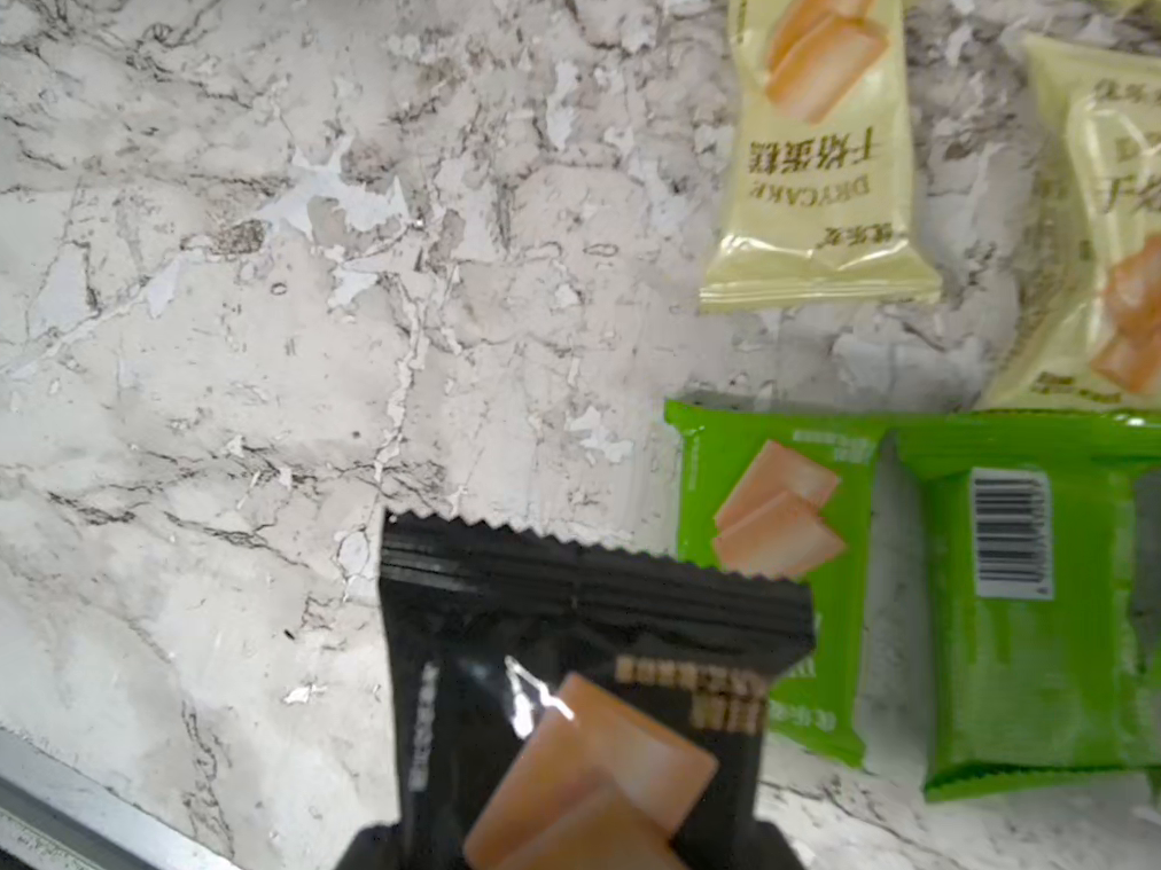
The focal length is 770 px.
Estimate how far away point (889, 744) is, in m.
0.185
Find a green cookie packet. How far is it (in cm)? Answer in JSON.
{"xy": [1026, 479], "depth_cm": 16.5}
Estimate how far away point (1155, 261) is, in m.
0.153
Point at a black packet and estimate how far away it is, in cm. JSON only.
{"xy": [513, 612], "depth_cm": 8.3}
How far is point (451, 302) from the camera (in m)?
0.214
